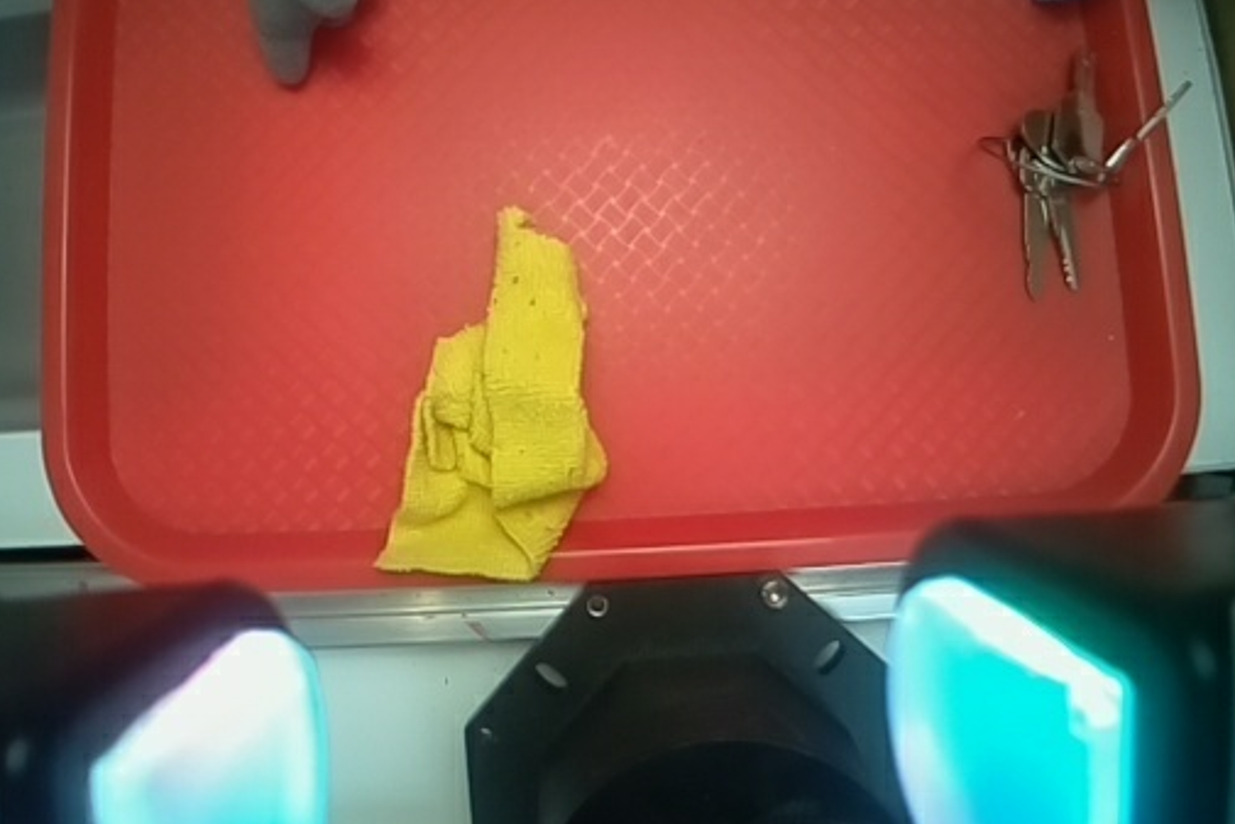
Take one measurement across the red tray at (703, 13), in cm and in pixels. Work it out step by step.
Physical size ≈ 41.8 cm
Edge pixels: (46, 197), (1165, 146)
Size in pixels = sqrt((1165 - 46)^2 + (197 - 146)^2) = 1120 px
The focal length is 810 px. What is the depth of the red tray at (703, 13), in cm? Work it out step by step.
Depth = focal length * physical size / size in pixels = 810 * 41.8 / 1120 = 30.2 cm
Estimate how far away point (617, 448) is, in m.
0.293
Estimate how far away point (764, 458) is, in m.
0.294
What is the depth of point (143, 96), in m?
0.300
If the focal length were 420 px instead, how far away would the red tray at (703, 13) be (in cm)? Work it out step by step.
Depth = focal length * physical size / size in pixels = 420 * 41.8 / 1120 = 15.7 cm
